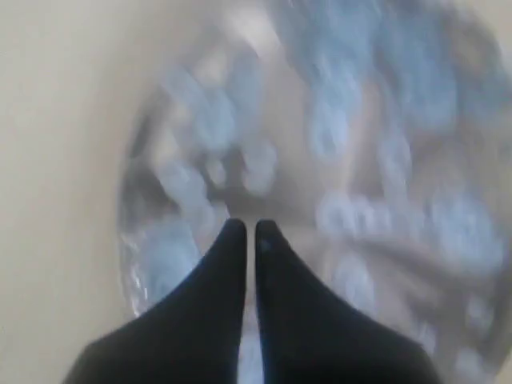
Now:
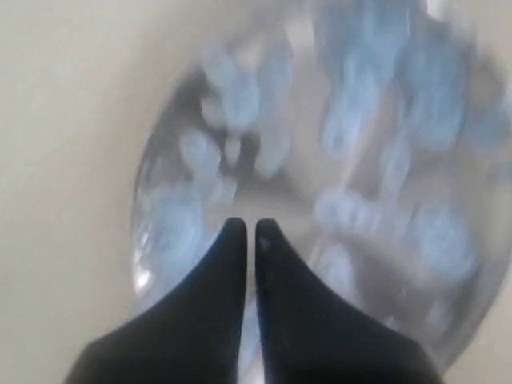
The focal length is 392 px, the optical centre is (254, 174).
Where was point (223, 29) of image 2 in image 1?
[180, 47]
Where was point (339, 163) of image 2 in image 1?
[333, 166]
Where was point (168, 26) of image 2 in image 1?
[120, 56]
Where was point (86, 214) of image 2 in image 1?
[71, 270]
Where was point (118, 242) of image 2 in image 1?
[111, 294]
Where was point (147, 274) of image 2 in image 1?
hidden
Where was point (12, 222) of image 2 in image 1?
out of view
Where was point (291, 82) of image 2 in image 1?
[264, 90]
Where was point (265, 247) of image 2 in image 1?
on the gripper
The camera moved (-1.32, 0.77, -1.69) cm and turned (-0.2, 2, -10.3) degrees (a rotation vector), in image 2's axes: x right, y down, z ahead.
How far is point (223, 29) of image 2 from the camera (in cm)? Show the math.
In image 1: (180, 47)
Lens distortion: small
Corrected for the turn = (180, 47) rotated by (0.2, -2, 10.3) degrees = (190, 32)
Disparity in x = 190 - 223 = -33 px
Pixels from centre = 190 - 254 = -64 px
Depth = (focal length * move right - pixels from centre * move ahead) / disparity = (392 * (-1.32) - (-64) * (-1.69)) / (-33) = (-517.44 - 108.16) / (-33) = -625.6 / (-33) = 19.0 cm
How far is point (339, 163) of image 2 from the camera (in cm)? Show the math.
In image 1: (333, 166)
Lens distortion: small
Corrected for the turn = (333, 166) rotated by (0.2, -2, 10.3) degrees = (319, 178)
Disparity in x = 319 - 339 = -20 px
Pixels from centre = 319 - 254 = 65 px
Depth = (focal length * move right - pixels from centre * move ahead) / disparity = (392 * (-1.32) - 65 * (-1.69)) / (-20) = (-517.44 - (-109.85)) / (-20) = -407.59 / (-20) = 20.4 cm
